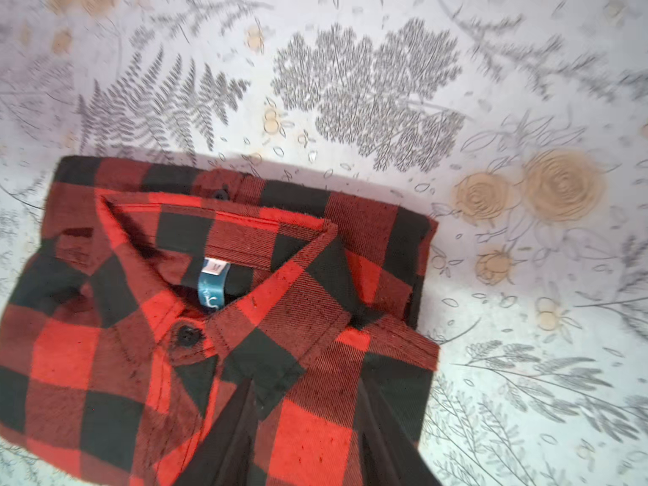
The shirt at 213,329 is at a depth of 15.0 centimetres.
The segment joining the spot at 548,212 and the shirt at 213,329 has a length of 19.6 centimetres.
The straight-line distance between the spot at 53,375 and the spot at 466,241 is 26.9 centimetres.
The distance from the camera to the spot at 222,273 is 15.6 centimetres.
Looking at the spot at 139,99 and the spot at 13,328, what sits nearer the lens is the spot at 13,328.
Straight-line distance, the spot at 222,273 to the spot at 216,283: 0.6 centimetres.
